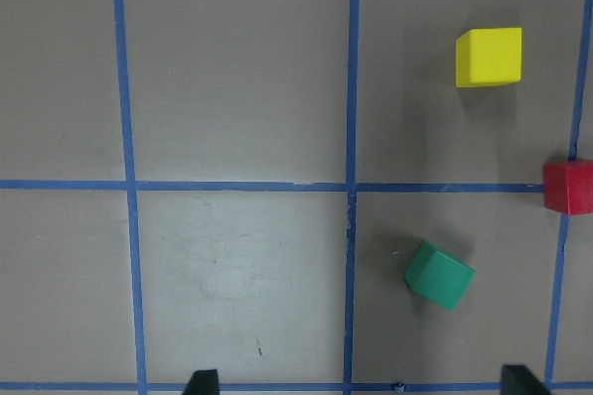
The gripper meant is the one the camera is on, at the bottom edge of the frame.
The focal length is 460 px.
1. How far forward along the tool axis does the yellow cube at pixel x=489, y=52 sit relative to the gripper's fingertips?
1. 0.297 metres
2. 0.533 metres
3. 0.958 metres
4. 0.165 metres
1. 0.297 metres
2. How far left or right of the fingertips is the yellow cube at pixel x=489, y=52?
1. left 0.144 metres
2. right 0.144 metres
2. right 0.144 metres
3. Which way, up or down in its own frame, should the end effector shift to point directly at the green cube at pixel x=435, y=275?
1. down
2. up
1. down
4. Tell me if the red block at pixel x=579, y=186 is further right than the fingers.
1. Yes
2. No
1. Yes
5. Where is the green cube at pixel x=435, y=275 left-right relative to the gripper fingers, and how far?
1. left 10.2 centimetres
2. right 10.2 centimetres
2. right 10.2 centimetres
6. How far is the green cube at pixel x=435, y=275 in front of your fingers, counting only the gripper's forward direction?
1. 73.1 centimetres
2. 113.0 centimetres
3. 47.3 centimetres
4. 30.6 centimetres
4. 30.6 centimetres
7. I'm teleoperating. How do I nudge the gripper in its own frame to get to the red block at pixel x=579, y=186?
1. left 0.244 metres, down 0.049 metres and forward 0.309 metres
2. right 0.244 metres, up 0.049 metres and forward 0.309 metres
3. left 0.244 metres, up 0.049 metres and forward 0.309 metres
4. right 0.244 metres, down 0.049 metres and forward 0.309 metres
2. right 0.244 metres, up 0.049 metres and forward 0.309 metres
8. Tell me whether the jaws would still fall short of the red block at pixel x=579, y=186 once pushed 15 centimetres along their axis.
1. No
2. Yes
2. Yes
